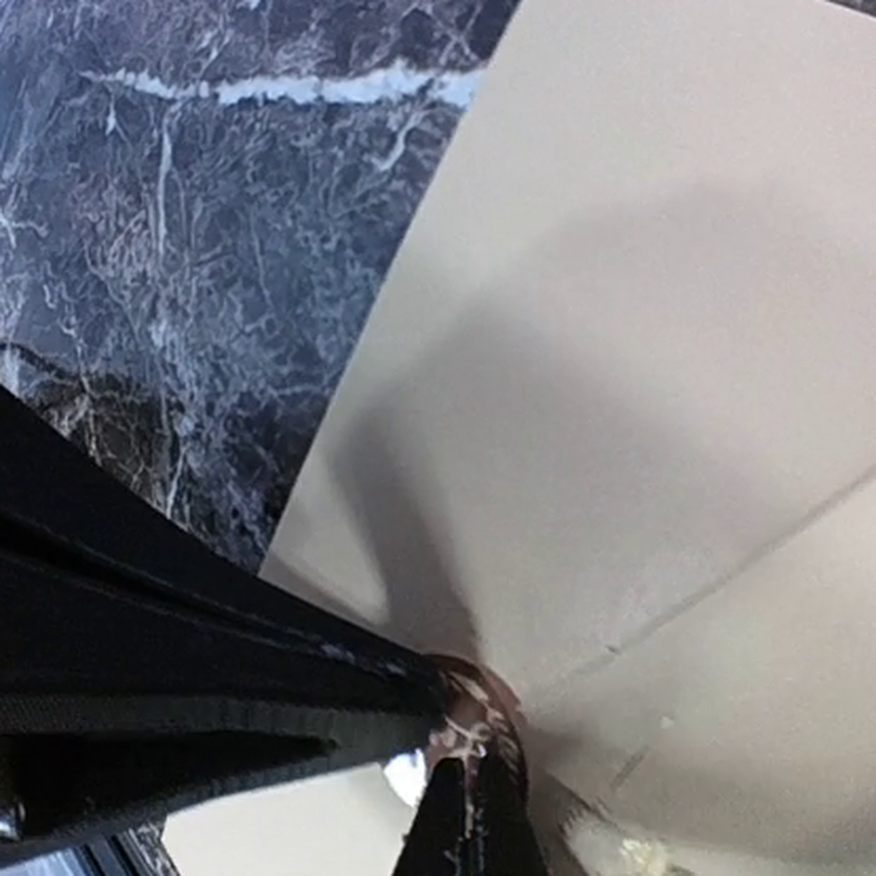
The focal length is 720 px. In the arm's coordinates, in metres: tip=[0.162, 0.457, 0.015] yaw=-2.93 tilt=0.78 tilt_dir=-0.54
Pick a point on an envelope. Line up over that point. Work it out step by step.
Envelope: at (744, 425)
Where the gripper would land: (490, 773)
Gap right in the picture ~ 0.035 m
Gap up in the picture ~ 0.050 m
Picture right, in the arm's axes = (cos(yaw), sin(yaw)) = (cos(-2.93), sin(-2.93)) = (-0.978, -0.210)
Picture up, in the arm's axes = (-sin(yaw), cos(yaw)) = (0.210, -0.978)
Move = gap right * picture right + gap up * picture up = 0.035 * (-0.978, -0.210) + 0.050 * (0.210, -0.978) = (-0.024, -0.056) m
Target = tip + move = (0.162, 0.457) + (-0.024, -0.056) = (0.138, 0.401) m
Length of the move = sqrt((-0.024)**2 + (-0.056)**2) = 0.061 m
Lined up before moving (within 0.02 m)? 0.061 >= 0.02, so no
